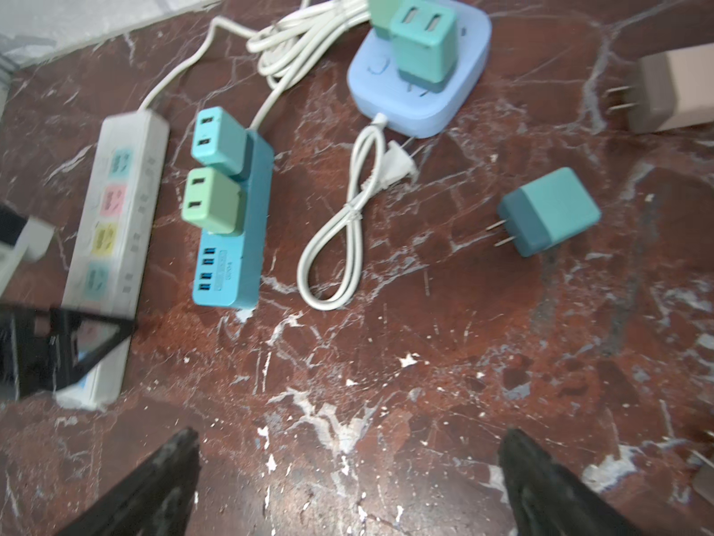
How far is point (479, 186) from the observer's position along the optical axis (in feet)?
0.812

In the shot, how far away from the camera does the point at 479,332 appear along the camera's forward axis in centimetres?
22.8

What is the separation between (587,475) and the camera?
19.5 centimetres

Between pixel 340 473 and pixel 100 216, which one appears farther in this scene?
pixel 100 216

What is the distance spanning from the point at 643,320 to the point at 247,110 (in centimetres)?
38.8

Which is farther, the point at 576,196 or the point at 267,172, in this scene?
the point at 267,172

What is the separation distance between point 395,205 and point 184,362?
0.823 ft

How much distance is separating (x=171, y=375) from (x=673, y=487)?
39.1 cm

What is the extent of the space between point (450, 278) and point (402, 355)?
0.068 metres

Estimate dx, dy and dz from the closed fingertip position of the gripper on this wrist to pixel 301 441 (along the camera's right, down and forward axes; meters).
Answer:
(-0.041, 0.084, 0.155)

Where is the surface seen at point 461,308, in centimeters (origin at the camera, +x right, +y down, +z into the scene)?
(7.9, 2.9, 23.4)

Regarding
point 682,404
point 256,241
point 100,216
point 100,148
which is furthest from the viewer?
point 100,148

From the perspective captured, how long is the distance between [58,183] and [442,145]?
52.3 cm

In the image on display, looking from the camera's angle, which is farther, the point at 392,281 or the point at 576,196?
the point at 392,281

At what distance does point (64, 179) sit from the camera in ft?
1.353

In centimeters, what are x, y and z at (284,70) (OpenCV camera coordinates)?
(-7.5, -18.8, 30.7)

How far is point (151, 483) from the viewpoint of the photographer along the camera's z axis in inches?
2.77

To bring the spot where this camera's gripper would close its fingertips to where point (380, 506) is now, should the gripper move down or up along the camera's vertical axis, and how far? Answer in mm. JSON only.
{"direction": "down", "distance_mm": 114}

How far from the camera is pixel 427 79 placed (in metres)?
0.229

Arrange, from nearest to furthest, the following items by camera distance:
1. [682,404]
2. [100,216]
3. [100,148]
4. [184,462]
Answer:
[184,462], [682,404], [100,216], [100,148]

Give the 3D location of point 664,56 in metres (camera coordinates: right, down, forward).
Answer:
(0.197, -0.127, 0.203)

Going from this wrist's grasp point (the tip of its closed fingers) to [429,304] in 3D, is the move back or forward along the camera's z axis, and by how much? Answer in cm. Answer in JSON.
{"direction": "forward", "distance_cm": 14.7}

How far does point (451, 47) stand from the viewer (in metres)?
0.210

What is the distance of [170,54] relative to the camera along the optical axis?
0.394 metres

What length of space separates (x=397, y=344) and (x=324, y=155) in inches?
7.12

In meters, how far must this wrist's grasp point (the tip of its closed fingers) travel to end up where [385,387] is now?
0.152

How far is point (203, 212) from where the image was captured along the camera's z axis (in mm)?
227
